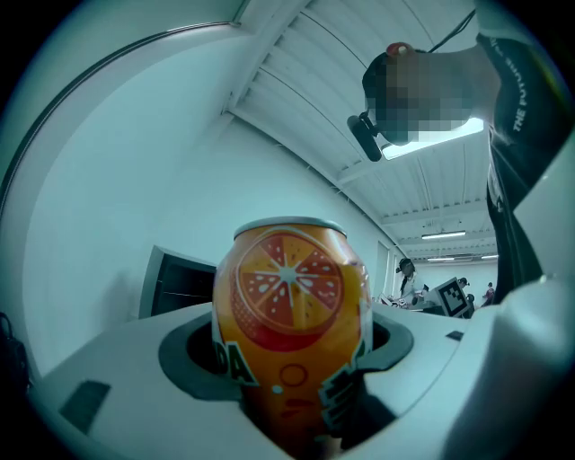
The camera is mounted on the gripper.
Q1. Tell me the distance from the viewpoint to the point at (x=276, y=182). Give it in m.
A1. 1.72

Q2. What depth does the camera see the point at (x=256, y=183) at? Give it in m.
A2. 1.56

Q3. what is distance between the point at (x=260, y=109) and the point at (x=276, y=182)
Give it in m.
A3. 1.05

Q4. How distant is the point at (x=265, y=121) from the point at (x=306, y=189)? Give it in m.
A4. 1.12

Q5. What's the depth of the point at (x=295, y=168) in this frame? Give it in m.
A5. 1.92

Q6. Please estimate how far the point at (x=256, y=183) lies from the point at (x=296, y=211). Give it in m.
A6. 0.65

